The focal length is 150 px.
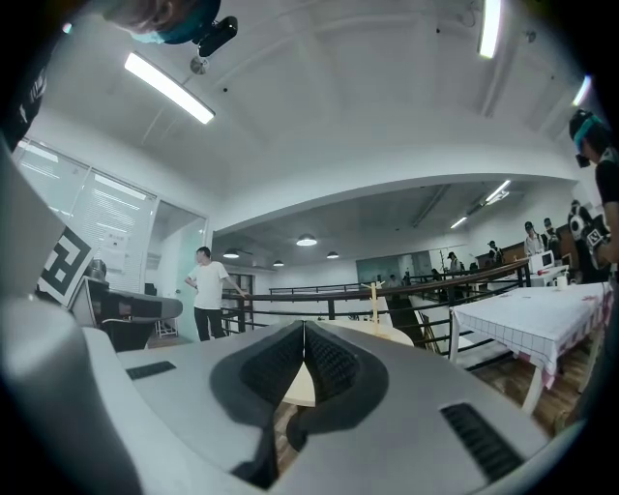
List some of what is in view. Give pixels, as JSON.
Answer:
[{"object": "mug tree", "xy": [374, 305]}]

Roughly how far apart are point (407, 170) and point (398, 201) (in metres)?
3.48

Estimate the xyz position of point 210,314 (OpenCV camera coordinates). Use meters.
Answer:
(-1.561, 1.039, 2.017)

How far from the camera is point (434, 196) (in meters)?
3.71

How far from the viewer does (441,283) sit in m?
1.12

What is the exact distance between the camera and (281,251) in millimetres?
7510

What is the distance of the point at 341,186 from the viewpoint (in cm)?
167.9

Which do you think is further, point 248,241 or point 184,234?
point 248,241

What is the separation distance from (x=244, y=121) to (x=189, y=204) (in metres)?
1.67

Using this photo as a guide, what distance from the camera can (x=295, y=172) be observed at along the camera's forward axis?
2.01 m

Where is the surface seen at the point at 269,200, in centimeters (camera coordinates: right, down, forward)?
(-55.6, -75.3, 208.9)

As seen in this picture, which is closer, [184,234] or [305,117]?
[305,117]

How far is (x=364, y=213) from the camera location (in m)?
4.95

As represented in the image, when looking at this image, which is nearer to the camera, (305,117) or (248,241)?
(305,117)

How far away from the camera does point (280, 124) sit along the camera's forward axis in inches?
75.44

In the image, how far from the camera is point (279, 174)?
2.13 m

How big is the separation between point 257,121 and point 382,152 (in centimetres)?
195.3

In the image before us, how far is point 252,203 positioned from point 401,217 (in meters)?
5.58
